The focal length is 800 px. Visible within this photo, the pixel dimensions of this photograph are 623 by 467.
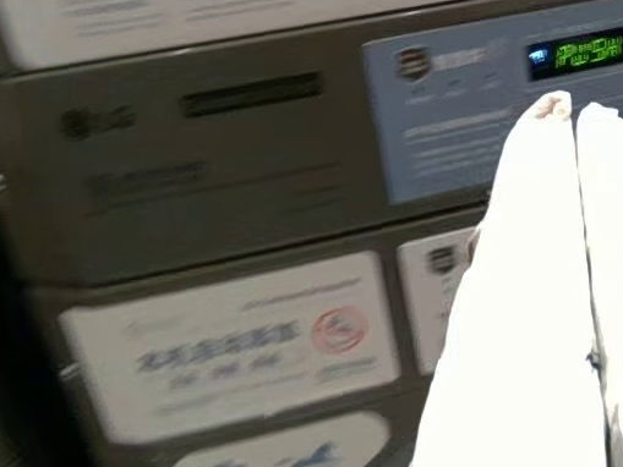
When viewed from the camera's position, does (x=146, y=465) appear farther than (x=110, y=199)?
Yes

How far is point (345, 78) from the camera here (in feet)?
1.55

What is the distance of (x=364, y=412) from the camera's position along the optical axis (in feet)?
1.90

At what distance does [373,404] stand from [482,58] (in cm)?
25.6

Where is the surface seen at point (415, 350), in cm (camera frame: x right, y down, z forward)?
(7.2, 8.1, 56.2)

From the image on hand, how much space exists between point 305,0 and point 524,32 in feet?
0.43

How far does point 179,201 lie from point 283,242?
66 mm

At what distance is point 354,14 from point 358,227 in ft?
0.45

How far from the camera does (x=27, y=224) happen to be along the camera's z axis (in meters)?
0.52

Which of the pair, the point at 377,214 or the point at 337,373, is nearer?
the point at 377,214

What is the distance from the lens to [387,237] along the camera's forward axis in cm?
52.1

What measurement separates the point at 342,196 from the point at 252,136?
0.214 ft

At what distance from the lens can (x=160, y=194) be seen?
49.9 cm

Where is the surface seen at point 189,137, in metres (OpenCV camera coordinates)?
(-0.068, -0.056, 0.483)

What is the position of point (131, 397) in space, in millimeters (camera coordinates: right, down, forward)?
(-111, 105, 563)

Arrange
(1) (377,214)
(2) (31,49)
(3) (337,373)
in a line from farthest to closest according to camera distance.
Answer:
(3) (337,373) > (1) (377,214) > (2) (31,49)

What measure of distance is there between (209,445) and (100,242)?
165mm

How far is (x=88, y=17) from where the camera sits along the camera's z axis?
452 mm

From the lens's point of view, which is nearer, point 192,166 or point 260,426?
point 192,166

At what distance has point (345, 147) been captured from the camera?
0.49 metres

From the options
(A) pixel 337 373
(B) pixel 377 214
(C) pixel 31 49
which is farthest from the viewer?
(A) pixel 337 373

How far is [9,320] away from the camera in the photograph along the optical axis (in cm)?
59.9

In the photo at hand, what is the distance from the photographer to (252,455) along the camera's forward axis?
0.59 metres
